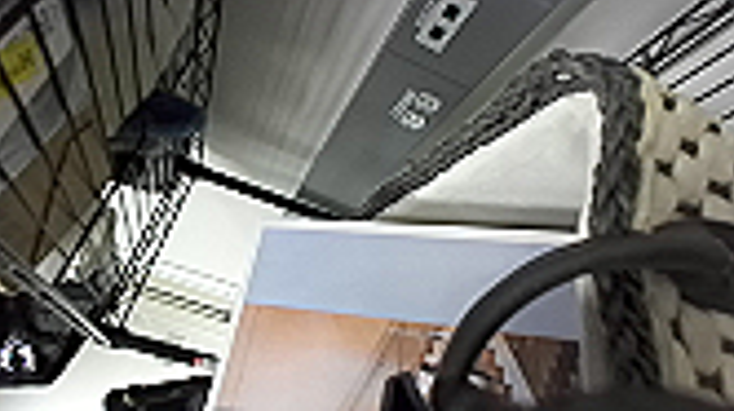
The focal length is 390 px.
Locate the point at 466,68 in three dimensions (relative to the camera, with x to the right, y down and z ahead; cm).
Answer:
(11.6, -16.0, 45.4)

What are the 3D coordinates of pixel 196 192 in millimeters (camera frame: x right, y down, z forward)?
(-416, -32, 930)

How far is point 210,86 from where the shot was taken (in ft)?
1.825

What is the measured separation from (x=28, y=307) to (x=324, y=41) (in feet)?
1.655

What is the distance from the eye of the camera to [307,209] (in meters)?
0.775

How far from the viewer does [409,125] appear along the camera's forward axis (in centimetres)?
55.1

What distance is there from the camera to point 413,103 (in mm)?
516

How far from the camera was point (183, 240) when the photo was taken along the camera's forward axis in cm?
122.1

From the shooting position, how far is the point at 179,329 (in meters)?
2.531

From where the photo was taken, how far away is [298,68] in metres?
0.564

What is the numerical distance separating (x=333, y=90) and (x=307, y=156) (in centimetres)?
18.0

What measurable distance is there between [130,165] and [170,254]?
102.3 centimetres

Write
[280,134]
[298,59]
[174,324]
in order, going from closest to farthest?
[298,59], [280,134], [174,324]

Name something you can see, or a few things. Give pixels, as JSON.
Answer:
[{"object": "basket wall", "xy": [691, 152]}]

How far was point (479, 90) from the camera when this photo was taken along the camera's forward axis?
1.690 feet

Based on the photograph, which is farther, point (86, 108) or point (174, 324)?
point (174, 324)

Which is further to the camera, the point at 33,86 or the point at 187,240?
the point at 187,240

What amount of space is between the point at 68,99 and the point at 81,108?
2.2 cm
